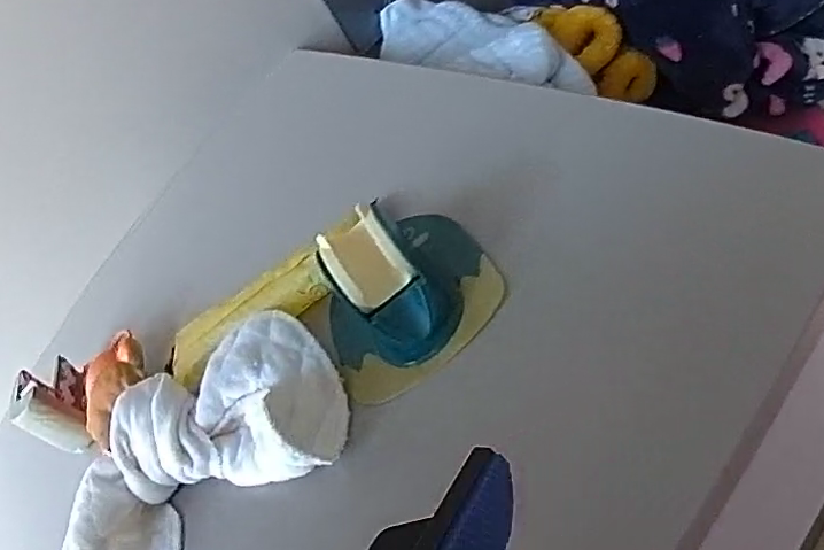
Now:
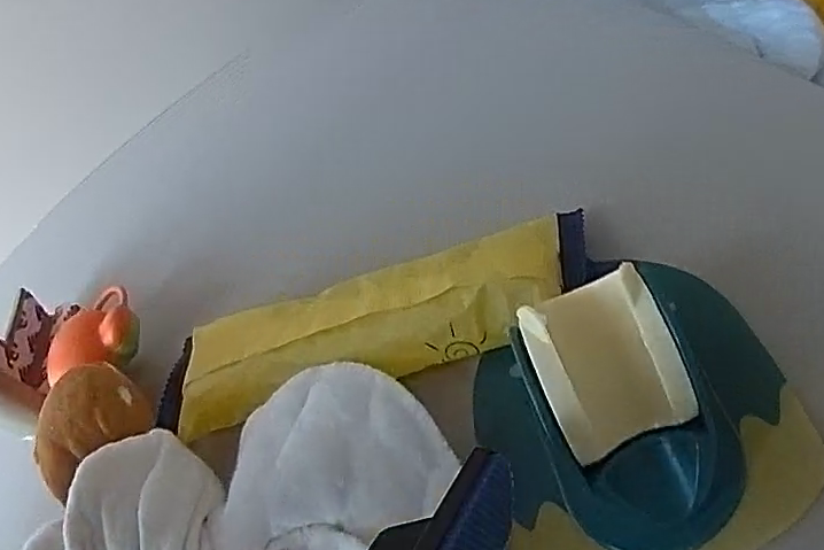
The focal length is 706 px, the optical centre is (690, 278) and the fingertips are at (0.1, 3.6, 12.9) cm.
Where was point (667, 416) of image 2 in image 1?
[400, 279]
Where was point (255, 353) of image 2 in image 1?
[210, 328]
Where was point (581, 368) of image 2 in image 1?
[346, 259]
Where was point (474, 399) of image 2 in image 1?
[330, 314]
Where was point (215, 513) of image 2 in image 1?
[193, 407]
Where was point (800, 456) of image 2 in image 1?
[490, 288]
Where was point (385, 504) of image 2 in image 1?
[280, 371]
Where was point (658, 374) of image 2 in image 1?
[387, 258]
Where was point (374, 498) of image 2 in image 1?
[274, 369]
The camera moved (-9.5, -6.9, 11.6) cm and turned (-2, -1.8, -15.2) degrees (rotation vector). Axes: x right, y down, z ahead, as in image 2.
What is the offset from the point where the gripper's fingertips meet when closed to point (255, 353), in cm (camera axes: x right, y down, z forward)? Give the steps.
Same point in image 1: (210, 328)
Lens distortion: too large to triangulate
Estimated depth ≈ 17.6 cm
Right of the camera ≈ -12.7 cm
Down from the camera ≈ 2.2 cm
Offset = (right, down, depth) - fingertips = (-12.7, 2.2, 17.6) - (0.1, 3.6, 12.9) = (-12.8, -1.4, 4.7) cm
Would the fingertips close on that exact spot? no
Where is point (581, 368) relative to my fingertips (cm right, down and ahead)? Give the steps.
Same point in image 1: (346, 259)
Lens distortion: too large to triangulate
Estimated depth ≈ 13.6 cm
Right of the camera = (x - centre x) · depth / focal length = (581 - 690) · 13.6 / 706 = -2.1 cm
Down from the camera = (y - centre y) · depth / focal length = (368 - 278) · 13.6 / 706 = 1.7 cm
Offset = (right, down, depth) - fingertips = (-2.1, 1.7, 13.6) - (0.1, 3.6, 12.9) = (-2.2, -1.9, 0.7) cm
Would the fingertips close on that exact spot? maybe
